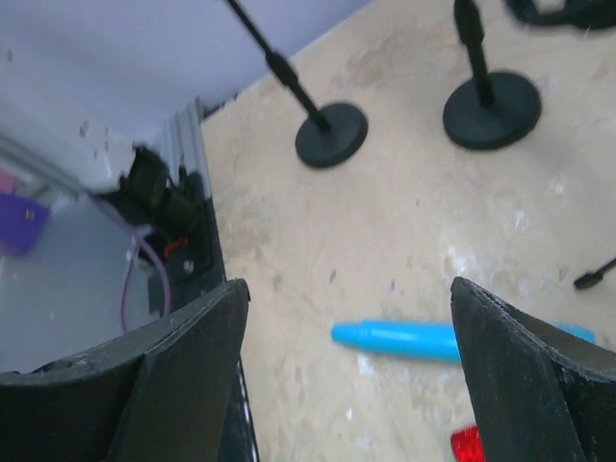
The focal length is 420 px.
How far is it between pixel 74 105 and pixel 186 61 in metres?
0.325

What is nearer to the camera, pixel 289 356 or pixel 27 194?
pixel 289 356

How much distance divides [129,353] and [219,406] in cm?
4.6

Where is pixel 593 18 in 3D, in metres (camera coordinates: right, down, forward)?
(0.133, -0.099, 0.182)

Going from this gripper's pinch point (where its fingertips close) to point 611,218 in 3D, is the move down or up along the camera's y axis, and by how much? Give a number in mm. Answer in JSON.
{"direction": "up", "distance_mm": 39}

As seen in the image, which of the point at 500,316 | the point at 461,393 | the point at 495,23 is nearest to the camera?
the point at 500,316

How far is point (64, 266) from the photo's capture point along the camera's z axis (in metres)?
0.784

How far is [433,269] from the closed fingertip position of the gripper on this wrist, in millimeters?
296

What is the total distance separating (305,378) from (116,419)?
1.280 feet

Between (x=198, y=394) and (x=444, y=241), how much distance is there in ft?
1.200

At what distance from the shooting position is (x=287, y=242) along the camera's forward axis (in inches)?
21.36

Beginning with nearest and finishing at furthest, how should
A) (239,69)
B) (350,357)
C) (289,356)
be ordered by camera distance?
(350,357) → (289,356) → (239,69)

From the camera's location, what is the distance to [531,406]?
0.077 meters

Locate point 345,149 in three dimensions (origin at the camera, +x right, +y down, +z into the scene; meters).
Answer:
(0.049, -0.106, 0.547)

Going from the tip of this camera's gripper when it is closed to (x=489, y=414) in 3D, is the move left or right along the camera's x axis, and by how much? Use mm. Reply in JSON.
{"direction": "right", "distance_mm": 33}

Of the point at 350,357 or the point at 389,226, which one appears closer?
the point at 350,357

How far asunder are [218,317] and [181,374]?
2.6 cm

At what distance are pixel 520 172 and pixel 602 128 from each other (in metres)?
0.089

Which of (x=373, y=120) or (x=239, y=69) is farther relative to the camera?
(x=239, y=69)

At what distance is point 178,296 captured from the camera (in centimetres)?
59.0

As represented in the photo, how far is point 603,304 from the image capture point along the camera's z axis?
12.74 inches

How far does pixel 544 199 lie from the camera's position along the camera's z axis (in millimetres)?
391

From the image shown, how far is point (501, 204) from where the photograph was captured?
412 millimetres

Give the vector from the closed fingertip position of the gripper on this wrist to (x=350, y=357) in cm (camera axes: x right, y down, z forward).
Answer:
(3.1, 10.1, 27.6)

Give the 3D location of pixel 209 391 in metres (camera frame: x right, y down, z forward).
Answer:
(-0.026, 0.042, 0.112)

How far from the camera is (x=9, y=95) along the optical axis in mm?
423

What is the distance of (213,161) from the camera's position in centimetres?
71.4
